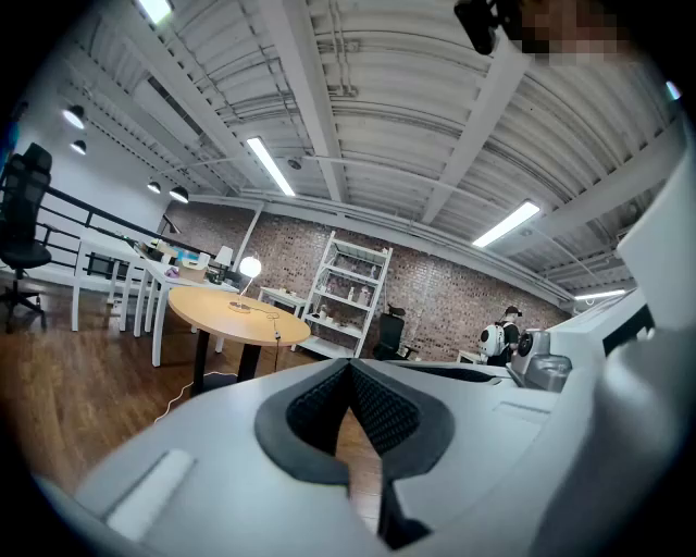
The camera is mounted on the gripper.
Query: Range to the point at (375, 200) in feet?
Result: Close to 9.7 ft.
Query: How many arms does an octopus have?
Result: Eight
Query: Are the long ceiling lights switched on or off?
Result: Switched on
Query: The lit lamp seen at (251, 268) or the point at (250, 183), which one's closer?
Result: Closer: the lit lamp seen at (251, 268)
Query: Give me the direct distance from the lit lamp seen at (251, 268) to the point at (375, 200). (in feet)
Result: Around 8.9 ft, point to point.
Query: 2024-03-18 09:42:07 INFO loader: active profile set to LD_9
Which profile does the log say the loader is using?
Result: LD_9
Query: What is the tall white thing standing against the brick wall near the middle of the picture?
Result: It is a white shelving unit.
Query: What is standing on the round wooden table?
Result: A white lamp is standing on the round wooden table.
